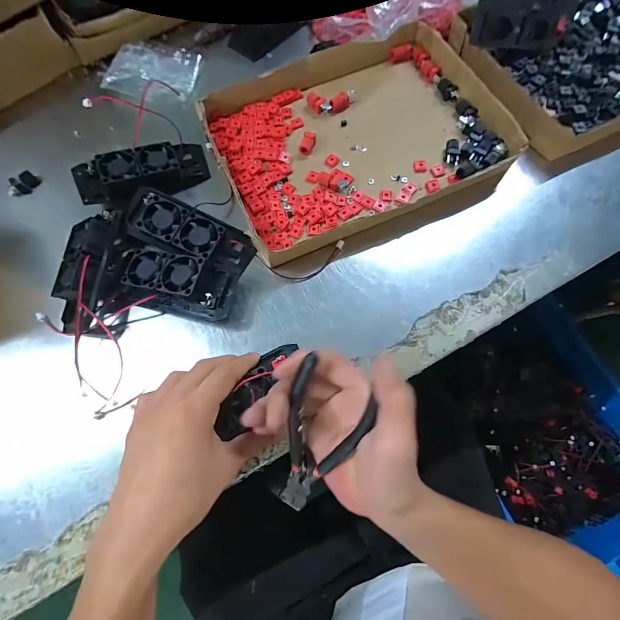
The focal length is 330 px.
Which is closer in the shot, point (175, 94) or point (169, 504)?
point (169, 504)

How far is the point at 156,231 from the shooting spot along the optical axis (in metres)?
0.332

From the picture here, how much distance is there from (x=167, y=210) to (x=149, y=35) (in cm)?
30.7

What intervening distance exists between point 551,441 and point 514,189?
27.77 inches

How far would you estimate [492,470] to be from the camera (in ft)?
2.619

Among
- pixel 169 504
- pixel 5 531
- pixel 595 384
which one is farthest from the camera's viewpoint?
pixel 595 384

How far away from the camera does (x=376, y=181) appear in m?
0.376

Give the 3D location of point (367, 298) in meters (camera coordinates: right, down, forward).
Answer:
(0.058, -0.011, 0.336)

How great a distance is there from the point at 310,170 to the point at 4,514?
1.436ft

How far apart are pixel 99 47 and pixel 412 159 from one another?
1.460 ft

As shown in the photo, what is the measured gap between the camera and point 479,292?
339 mm

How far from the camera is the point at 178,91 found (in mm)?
429

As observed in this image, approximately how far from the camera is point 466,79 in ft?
1.288

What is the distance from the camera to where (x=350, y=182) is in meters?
0.376

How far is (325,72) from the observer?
1.393ft

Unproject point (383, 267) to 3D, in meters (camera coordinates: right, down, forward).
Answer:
(0.077, -0.045, 0.349)

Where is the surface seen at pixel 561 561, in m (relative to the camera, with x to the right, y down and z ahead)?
(0.204, 0.204, 0.270)

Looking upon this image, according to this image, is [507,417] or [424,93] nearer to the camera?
[424,93]

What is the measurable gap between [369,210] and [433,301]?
12.0cm

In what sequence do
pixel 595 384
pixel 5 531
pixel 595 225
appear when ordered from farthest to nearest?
pixel 595 384 → pixel 595 225 → pixel 5 531

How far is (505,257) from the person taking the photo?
1.148 feet

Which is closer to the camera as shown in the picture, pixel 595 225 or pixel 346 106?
pixel 595 225

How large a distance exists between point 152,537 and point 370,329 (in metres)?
0.230
